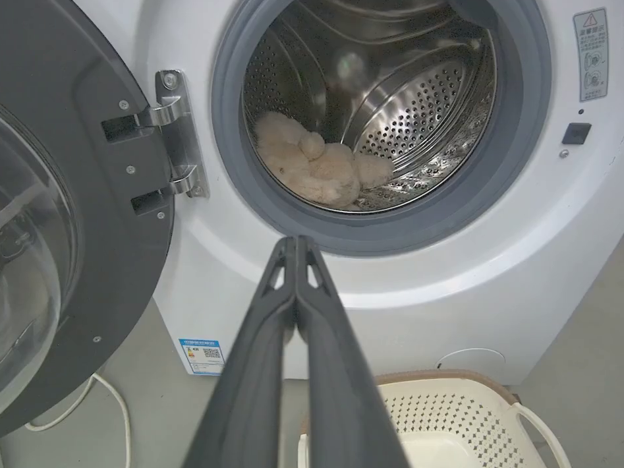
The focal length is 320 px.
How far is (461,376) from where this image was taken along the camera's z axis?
18.38 inches

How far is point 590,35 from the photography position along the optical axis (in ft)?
0.892

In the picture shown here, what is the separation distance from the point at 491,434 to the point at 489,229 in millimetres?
310

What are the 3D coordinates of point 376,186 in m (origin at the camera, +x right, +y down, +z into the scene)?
(0.114, -0.086, 0.590)

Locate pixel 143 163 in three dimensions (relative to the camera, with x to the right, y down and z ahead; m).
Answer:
(-0.159, -0.066, 0.294)

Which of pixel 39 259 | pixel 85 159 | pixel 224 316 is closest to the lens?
pixel 39 259

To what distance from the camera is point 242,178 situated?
372 millimetres

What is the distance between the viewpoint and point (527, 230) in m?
0.393

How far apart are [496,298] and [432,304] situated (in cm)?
8.4

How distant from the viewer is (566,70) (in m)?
0.291

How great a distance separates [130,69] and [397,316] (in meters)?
0.435

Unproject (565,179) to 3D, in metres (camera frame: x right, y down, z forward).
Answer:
(0.278, -0.060, 0.353)

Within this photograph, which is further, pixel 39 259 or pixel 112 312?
pixel 112 312

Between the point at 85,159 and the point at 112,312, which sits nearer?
the point at 85,159

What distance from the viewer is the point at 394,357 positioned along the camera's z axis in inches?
20.91

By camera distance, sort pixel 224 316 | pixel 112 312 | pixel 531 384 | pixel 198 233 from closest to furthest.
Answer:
pixel 112 312, pixel 198 233, pixel 224 316, pixel 531 384

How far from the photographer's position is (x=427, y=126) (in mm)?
699

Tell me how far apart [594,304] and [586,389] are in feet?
0.808

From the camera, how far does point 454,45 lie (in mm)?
614

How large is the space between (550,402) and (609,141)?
1.619ft

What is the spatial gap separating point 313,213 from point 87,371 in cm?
33.3

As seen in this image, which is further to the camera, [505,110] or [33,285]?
[505,110]

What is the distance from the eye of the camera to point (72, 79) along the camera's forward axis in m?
0.231
